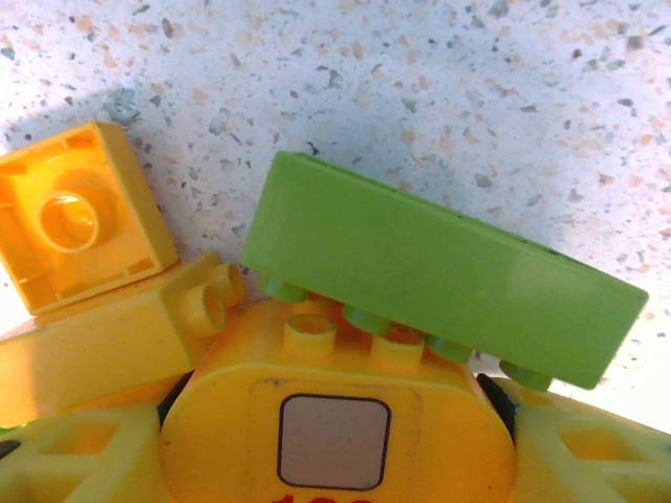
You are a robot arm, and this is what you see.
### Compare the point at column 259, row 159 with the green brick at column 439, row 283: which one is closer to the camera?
The green brick at column 439, row 283

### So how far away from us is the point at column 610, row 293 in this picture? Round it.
Approx. 6 cm

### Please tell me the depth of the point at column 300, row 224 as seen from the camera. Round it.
Approx. 6 cm

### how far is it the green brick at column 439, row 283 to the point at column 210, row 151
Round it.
Approx. 6 cm

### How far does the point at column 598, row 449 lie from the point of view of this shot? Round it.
Approx. 7 cm

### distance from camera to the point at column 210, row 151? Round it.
Approx. 9 cm

